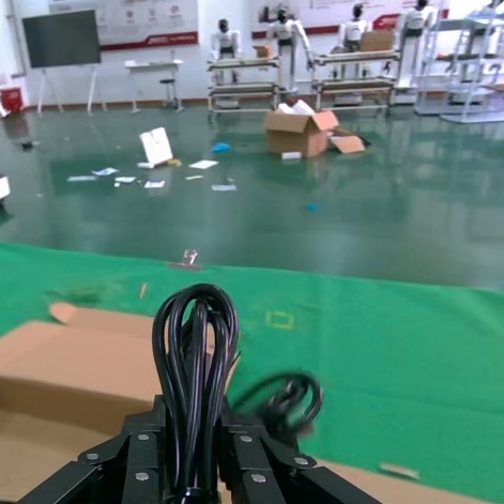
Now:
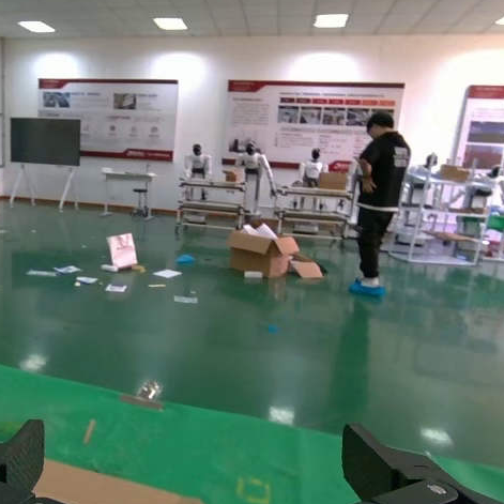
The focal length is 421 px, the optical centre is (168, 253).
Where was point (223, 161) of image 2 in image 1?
[253, 34]
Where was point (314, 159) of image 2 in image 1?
[355, 18]
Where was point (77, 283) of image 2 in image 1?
[116, 183]
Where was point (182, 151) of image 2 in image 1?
[207, 30]
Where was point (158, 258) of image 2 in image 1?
[193, 150]
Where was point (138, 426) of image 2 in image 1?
[183, 284]
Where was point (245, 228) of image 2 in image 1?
[280, 107]
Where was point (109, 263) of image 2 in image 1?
[145, 161]
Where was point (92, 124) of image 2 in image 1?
[108, 13]
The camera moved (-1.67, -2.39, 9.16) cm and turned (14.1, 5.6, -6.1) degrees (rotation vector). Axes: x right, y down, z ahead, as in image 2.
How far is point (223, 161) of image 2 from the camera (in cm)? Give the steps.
In image 1: (253, 34)
Lens distortion: small
Without the rotation = (253, 34) rotated by (-14.1, -5.6, 6.1) degrees = (221, 162)
Disparity in x = 221 - 223 = -2 px, too small to triangulate
Estimated depth: about 741.5 cm
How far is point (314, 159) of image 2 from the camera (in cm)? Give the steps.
In image 1: (355, 18)
Lens distortion: small
Without the rotation = (355, 18) rotated by (-14.1, -5.6, 6.1) degrees = (309, 161)
Disparity in x = 309 - 314 = -5 px, too small to triangulate
Estimated depth: about 712.5 cm
